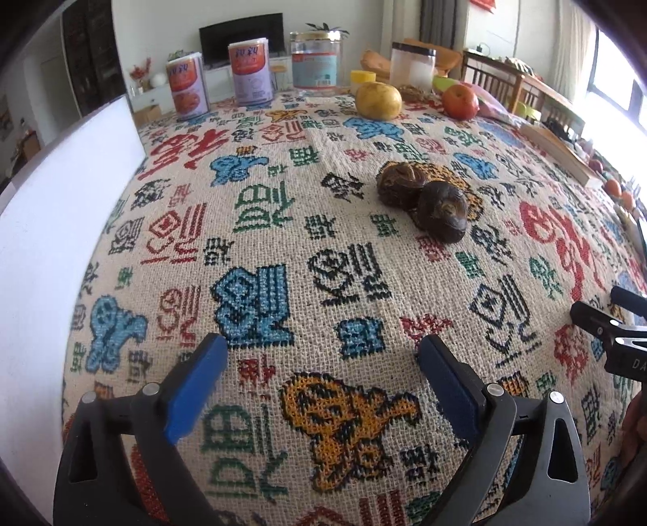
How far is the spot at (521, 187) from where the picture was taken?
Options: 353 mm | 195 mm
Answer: 195 mm
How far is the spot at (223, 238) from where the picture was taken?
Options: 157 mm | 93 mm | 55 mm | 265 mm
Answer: 157 mm
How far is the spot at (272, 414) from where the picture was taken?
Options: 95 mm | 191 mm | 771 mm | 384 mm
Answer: 95 mm
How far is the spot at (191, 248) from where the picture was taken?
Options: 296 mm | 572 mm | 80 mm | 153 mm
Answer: 153 mm
